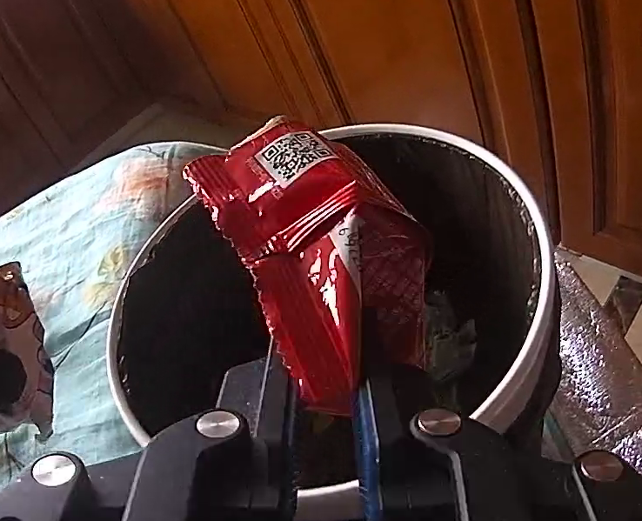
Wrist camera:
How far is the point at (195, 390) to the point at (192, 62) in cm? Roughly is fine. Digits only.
106
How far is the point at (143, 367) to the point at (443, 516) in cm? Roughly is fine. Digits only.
19
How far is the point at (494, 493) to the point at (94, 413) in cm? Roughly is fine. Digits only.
22
